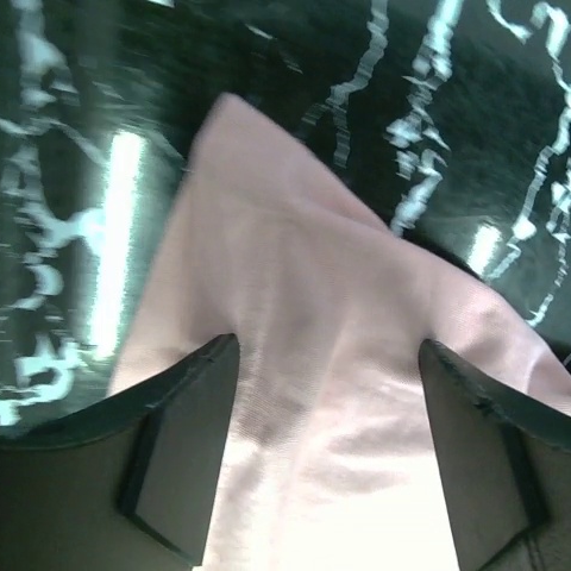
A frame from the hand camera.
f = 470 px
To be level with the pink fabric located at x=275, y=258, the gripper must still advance 0.014 m.
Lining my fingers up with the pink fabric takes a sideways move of 0.016 m left.
